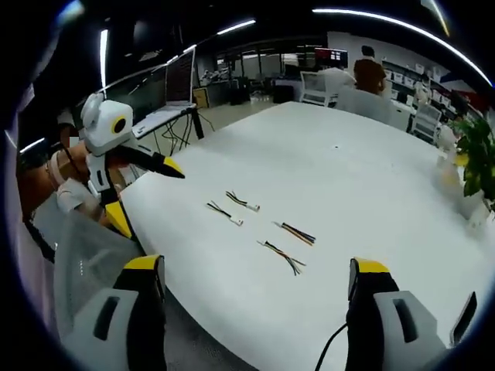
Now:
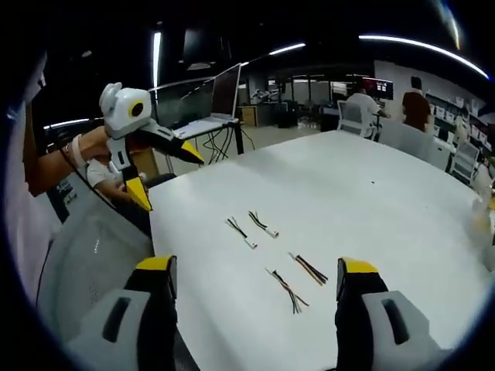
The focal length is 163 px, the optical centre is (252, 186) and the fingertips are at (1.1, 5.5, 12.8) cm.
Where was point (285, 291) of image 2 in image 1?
[281, 257]
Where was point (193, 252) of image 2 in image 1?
[183, 242]
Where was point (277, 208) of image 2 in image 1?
[252, 183]
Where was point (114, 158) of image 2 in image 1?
[93, 177]
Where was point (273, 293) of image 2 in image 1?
[268, 261]
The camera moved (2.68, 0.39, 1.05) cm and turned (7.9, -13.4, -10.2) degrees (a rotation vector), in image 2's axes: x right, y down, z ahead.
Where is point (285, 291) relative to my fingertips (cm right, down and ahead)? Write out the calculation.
Match in image 1: (281, 257)
Lens distortion: too large to triangulate
Depth ≈ 19.8 cm
Right of the camera ≈ 4.7 cm
Down from the camera ≈ 15.3 cm
From the fingertips = (right, down, depth) - fingertips = (4.7, 15.3, 19.8) - (1.1, 5.5, 12.8) = (3.6, 9.8, 7.0) cm
Is that point where the fingertips would close? no
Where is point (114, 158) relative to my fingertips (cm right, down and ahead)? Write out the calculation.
Match in image 1: (93, 177)
Lens distortion: too large to triangulate
Depth ≈ 17.2 cm
Right of the camera ≈ -20.2 cm
Down from the camera ≈ -4.1 cm
From the fingertips = (right, down, depth) - fingertips = (-20.2, -4.1, 17.2) - (1.1, 5.5, 12.8) = (-21.3, -9.6, 4.4) cm
Is that point where the fingertips would close? no
